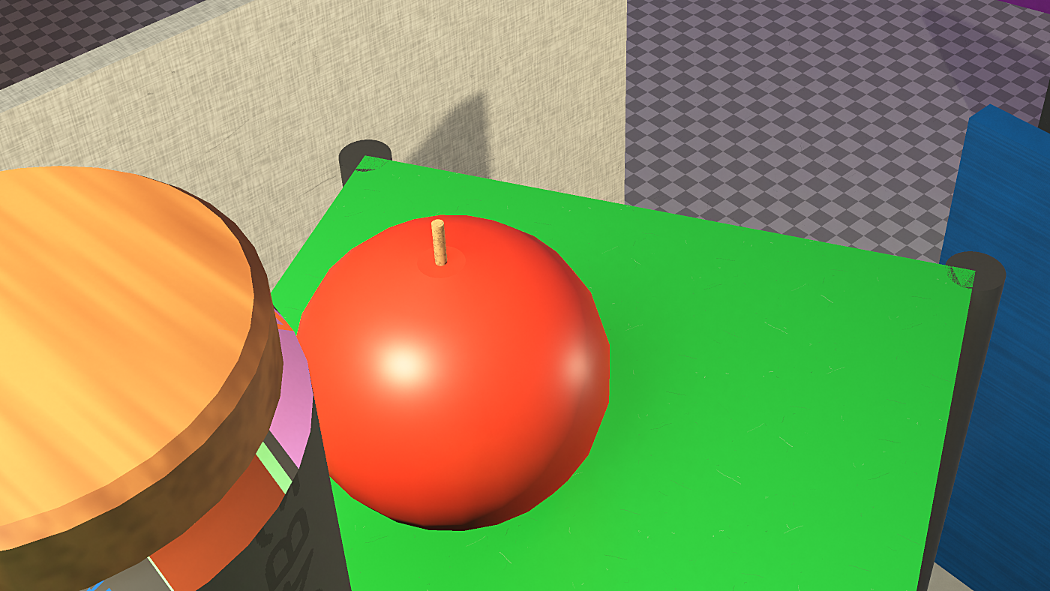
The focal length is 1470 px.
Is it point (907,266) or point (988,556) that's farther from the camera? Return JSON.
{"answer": "point (988,556)"}
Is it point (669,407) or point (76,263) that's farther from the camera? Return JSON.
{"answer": "point (669,407)"}
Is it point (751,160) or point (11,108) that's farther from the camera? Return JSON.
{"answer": "point (751,160)"}
